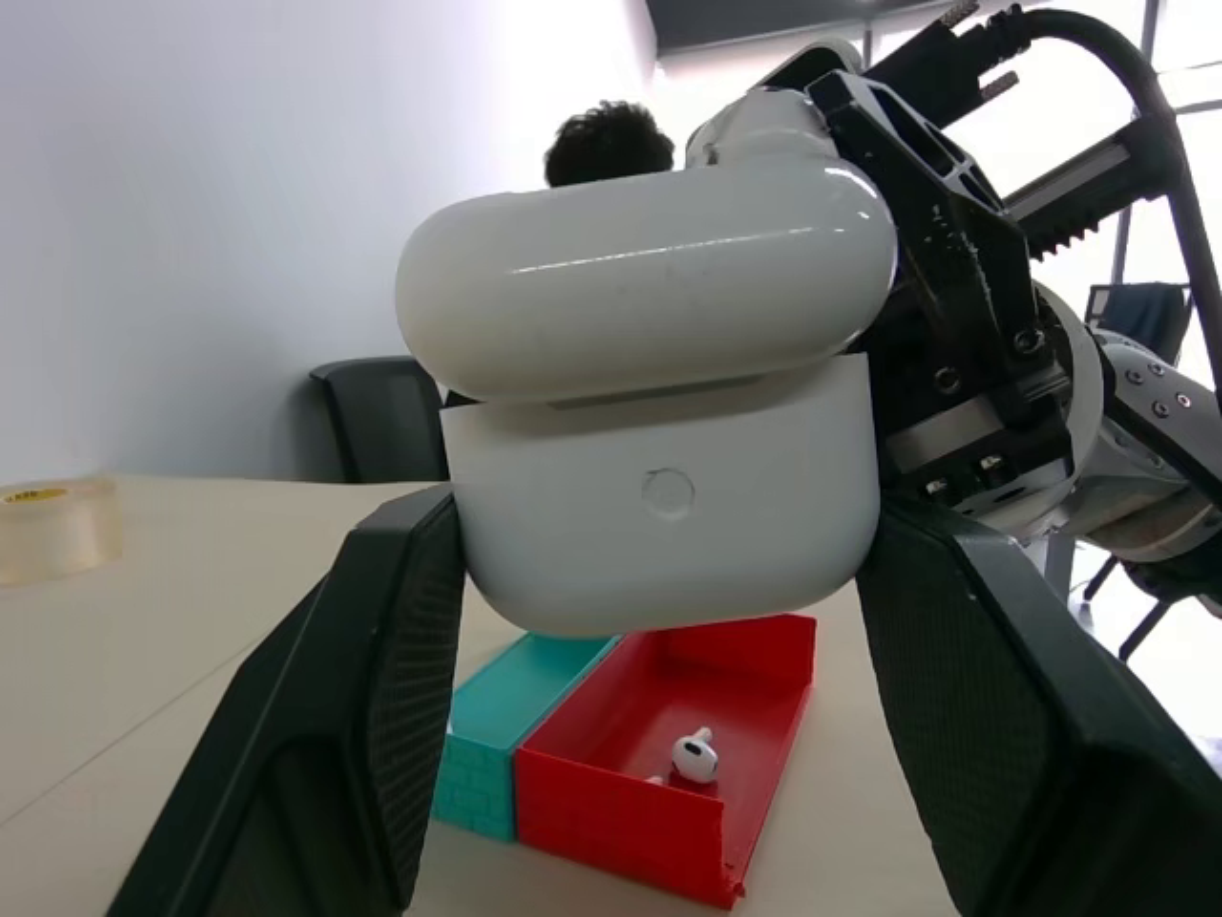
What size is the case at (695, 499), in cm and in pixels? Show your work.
Real span ≈ 4.9 cm
Edge pixels: (463, 530), (876, 476)
Span in the image = √((876 - 463)² + (530 - 476)²) = 417 px
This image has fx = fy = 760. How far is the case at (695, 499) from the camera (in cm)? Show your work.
Distance = focal length · real span / span in the image = 760 · 4.9 / 417 = 8.9 cm
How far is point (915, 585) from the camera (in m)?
0.080
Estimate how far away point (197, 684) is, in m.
0.377
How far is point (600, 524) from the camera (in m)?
0.086
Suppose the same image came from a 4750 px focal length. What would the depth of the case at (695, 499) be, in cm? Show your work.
Distance = focal length · real span / span in the image = 4750 · 4.9 / 417 = 55.8 cm
